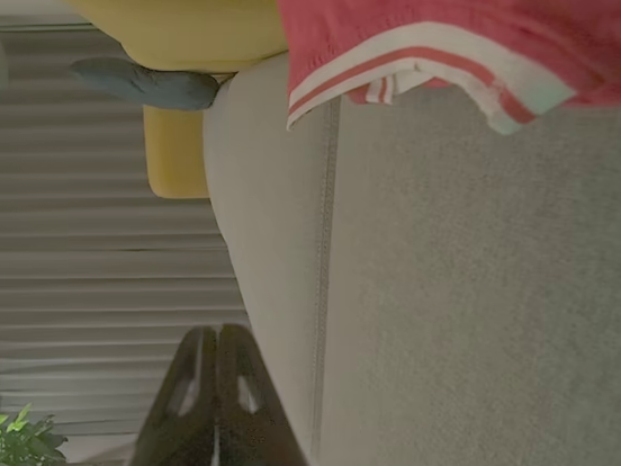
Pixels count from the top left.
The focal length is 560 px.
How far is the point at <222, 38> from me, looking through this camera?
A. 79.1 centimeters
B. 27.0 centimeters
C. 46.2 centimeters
A
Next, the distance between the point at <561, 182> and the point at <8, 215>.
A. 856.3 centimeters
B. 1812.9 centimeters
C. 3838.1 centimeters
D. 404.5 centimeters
D
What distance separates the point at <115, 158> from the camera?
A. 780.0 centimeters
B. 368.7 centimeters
B
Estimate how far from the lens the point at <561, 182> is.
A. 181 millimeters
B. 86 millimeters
A
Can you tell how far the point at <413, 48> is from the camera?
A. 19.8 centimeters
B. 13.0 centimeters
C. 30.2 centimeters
A
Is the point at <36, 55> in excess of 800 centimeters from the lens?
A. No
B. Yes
A
